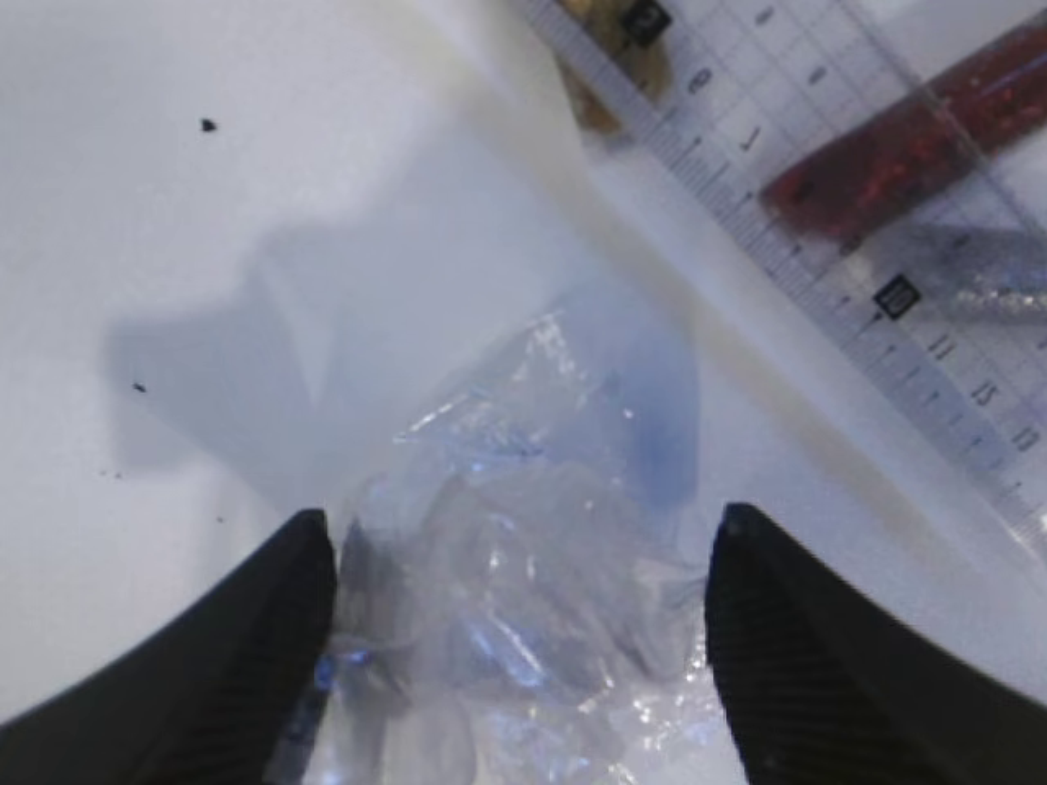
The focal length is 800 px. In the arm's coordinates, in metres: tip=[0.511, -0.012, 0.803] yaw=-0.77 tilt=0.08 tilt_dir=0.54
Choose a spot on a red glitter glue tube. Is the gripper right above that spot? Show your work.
Red glitter glue tube: pixel (918, 131)
Going straight down, the gripper lands at: (517, 499)
Error right in the picture ≈ 0.054 m
Error up in the picture ≈ 0.058 m
Picture right, in the arm's axes = (cos(yaw), sin(yaw)) = (cos(-0.77), sin(-0.77)) = (0.718, -0.696)
Picture up, in the arm's axes = (-sin(yaw), cos(yaw)) = (0.696, 0.718)
Move = error right · picture right + error up · picture up = 0.054 · (0.718, -0.696) + 0.058 · (0.696, 0.718) = (0.079, 0.004) m
Target = tip + move = (0.511, -0.012) + (0.079, 0.004) = (0.590, -0.008) m
Length of the move = √(0.079² + 0.004²) = 0.079 m
Lined up (within 0.02 m)? 0.079 ≥ 0.02, so no
